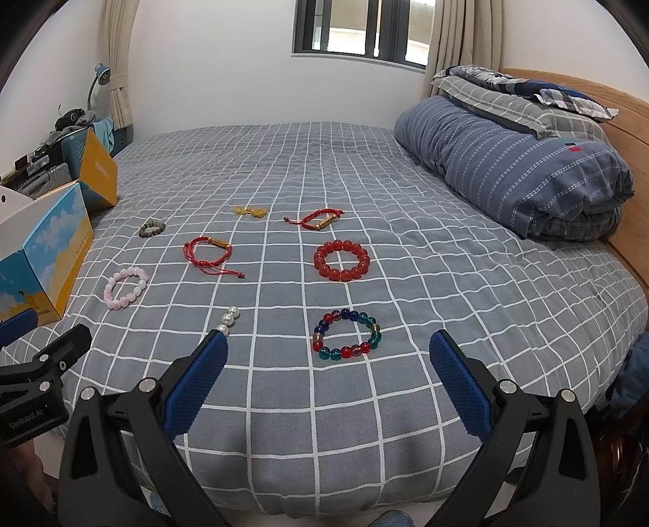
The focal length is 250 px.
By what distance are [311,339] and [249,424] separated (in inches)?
3.78

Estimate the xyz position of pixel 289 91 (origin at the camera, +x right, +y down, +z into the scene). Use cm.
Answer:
(-20.3, -84.5, 100.6)

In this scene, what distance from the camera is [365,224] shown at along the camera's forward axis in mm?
389

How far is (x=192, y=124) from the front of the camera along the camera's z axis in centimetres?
102.8

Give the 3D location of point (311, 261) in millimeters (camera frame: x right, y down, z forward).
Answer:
(-24, -2, 309)

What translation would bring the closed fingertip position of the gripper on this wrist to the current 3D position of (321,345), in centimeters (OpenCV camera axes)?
(-0.9, 3.5, 8.2)

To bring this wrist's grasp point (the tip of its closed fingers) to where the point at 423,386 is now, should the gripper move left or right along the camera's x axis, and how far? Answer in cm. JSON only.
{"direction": "right", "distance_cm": 7.4}

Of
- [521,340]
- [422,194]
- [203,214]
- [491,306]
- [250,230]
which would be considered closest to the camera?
[521,340]

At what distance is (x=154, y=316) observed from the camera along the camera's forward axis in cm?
21.1

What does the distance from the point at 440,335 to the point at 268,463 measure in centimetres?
14.1

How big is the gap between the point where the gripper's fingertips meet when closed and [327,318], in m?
0.111

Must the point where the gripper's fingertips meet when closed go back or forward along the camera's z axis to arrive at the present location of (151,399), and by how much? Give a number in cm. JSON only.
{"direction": "back", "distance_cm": 7.5}

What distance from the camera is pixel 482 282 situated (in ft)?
0.961

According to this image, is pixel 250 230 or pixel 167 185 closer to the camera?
pixel 250 230

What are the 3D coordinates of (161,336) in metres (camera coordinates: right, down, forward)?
(-0.162, 0.070, 0.192)

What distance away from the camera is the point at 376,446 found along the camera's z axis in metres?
0.139

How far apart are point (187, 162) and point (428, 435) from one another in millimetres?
967

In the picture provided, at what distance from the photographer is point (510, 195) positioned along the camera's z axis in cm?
37.0

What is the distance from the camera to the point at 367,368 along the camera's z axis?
0.636ft

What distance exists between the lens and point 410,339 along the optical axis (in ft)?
0.728

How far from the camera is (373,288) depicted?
0.916 ft

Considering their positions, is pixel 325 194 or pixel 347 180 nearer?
pixel 325 194

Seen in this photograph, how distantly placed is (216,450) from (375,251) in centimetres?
29.3

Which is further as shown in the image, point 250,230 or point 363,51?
point 363,51

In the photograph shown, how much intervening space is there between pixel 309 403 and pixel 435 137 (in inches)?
31.60

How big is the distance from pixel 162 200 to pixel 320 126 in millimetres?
832

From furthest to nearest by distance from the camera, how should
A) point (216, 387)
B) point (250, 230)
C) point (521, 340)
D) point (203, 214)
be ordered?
point (203, 214) > point (250, 230) > point (521, 340) > point (216, 387)
